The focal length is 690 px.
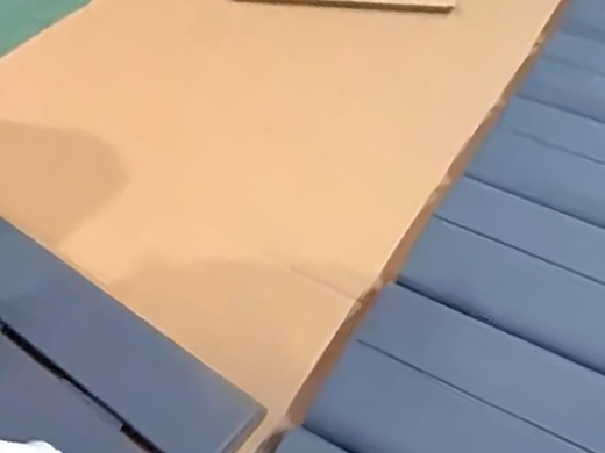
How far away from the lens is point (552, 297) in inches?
21.68

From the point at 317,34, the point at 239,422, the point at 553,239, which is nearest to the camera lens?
the point at 239,422

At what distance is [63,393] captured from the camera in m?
0.466

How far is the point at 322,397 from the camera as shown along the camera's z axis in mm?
485

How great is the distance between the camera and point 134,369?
1.577 feet

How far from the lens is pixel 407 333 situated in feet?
1.708

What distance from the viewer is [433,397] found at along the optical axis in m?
0.485

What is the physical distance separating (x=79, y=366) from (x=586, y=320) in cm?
37.7

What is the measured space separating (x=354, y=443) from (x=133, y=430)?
146 millimetres

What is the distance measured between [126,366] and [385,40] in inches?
25.88

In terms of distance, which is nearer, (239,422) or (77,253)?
(239,422)

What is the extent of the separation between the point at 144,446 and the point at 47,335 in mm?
118

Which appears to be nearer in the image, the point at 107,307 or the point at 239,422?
the point at 239,422

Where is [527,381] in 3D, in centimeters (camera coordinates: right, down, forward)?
(15.8, 11.0, 49.9)

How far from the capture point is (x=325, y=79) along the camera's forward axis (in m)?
1.055

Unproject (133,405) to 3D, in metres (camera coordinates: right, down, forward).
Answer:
(-0.114, 0.121, 0.462)

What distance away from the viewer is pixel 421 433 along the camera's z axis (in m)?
0.469

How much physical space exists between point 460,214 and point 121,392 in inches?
12.61

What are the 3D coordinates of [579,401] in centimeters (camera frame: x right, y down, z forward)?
(19.1, 12.1, 48.9)

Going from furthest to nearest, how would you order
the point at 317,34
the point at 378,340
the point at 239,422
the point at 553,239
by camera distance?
1. the point at 317,34
2. the point at 553,239
3. the point at 378,340
4. the point at 239,422

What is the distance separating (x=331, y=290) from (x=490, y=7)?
1.799ft

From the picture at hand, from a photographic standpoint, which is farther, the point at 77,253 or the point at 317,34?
the point at 317,34

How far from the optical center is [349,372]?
0.498 m
